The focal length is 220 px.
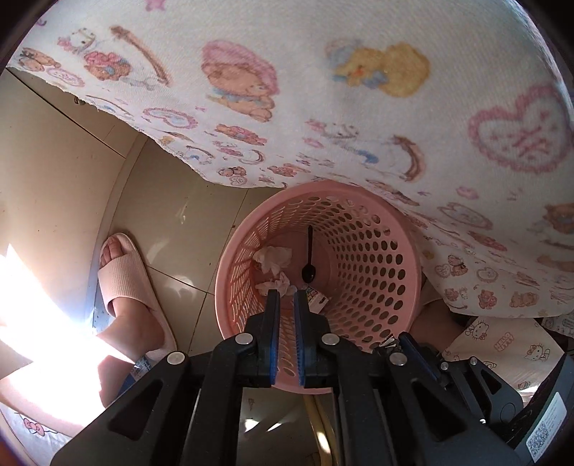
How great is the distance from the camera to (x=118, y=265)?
314 mm

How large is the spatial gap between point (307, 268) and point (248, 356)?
1.166 ft

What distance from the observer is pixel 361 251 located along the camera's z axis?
33.4 centimetres

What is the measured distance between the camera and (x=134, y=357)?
0.833 feet

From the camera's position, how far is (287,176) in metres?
0.253

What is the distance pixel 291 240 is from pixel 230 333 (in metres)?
0.251

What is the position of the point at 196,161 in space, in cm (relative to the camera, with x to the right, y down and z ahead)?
(-10.5, -9.2, 23.2)

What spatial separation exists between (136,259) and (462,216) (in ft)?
1.518

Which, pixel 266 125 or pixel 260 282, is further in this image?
pixel 260 282

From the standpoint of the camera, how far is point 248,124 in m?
0.090

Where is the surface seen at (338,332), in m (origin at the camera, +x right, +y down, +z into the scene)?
(0.084, 0.149, 0.325)

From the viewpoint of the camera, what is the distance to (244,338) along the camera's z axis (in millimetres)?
78

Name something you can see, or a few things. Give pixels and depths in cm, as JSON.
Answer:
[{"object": "pink perforated basket", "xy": [413, 287], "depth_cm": 24.1}, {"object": "pink slipper", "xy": [122, 280], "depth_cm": 30.7}, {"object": "teddy-bear printed cloth", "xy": [323, 90], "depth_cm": 4.3}, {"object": "black plastic spoon", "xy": [309, 265], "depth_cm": 42.2}]

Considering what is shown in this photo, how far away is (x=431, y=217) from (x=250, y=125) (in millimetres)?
132

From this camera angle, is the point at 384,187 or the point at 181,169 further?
the point at 181,169

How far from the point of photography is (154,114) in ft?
0.323

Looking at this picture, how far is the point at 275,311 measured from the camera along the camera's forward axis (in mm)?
102

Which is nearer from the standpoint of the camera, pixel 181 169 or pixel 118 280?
pixel 118 280
